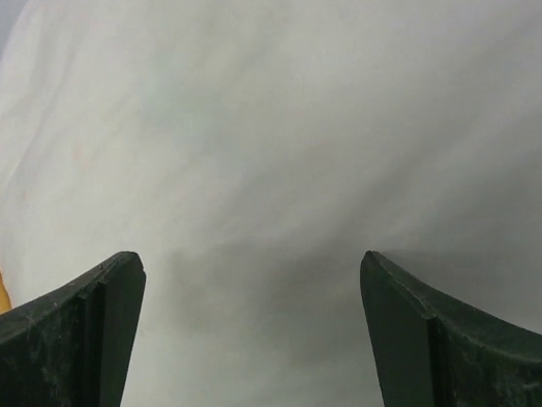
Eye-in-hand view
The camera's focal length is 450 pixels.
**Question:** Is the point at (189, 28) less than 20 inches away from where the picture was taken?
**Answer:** Yes

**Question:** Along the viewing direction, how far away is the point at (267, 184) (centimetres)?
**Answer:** 15.6 centimetres.

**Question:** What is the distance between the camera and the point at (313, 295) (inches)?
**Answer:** That's 6.3 inches.

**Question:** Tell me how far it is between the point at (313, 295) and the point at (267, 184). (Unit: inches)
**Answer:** 1.7 inches or so.

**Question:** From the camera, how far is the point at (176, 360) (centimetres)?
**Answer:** Around 18.9 centimetres.

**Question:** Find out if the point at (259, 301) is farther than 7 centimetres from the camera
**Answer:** Yes

